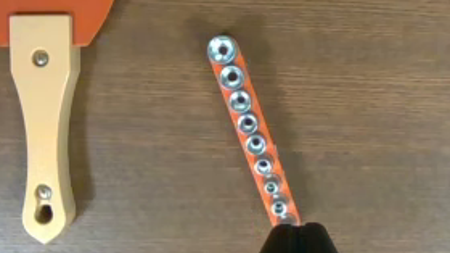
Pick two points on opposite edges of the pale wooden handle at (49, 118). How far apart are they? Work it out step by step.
Physical size ≈ 12.3 cm
Edges: (41, 15), (58, 233)
Apparent size = √((58 − 41)² + (233 − 15)²) = 219 px
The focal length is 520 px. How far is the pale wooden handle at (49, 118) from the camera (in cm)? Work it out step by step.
Depth = focal length × physical size / apparent size = 520 × 12.3 / 219 = 29.2 cm
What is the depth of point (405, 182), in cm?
31.5
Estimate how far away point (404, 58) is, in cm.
31.4
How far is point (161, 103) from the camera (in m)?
0.31
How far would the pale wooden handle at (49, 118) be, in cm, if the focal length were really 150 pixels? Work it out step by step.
Depth = focal length × physical size / apparent size = 150 × 12.3 / 219 = 8.4 cm
